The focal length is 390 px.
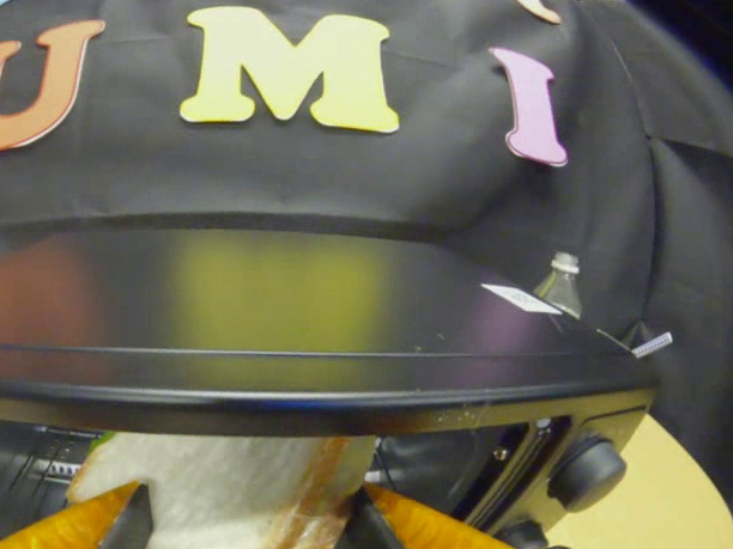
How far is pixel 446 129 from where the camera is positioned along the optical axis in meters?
0.64

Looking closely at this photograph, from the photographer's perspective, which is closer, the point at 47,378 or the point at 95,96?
the point at 47,378

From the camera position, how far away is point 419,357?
104 millimetres

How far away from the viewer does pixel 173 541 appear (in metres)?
0.10

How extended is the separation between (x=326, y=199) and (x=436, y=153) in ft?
0.73

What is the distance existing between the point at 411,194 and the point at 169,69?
46.1cm

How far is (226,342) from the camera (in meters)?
0.10

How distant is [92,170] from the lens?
0.47 m

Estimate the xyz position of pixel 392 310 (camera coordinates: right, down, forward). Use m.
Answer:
(0.010, 0.015, 0.140)

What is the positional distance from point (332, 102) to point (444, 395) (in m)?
0.61

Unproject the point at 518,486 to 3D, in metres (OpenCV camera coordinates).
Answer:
(0.067, 0.087, 0.121)

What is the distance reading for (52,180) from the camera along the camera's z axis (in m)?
0.44

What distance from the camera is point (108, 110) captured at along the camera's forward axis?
1.505 feet

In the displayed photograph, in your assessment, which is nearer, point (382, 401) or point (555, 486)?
point (382, 401)

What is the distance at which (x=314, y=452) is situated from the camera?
0.11 meters

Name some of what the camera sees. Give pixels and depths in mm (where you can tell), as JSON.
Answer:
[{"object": "bottle", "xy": [561, 284], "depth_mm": 376}, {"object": "knob", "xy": [587, 471]}, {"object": "black toaster oven", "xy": [243, 349], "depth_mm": 92}]

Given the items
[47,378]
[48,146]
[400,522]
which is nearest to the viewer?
[47,378]

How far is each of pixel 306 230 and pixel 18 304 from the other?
0.51 metres
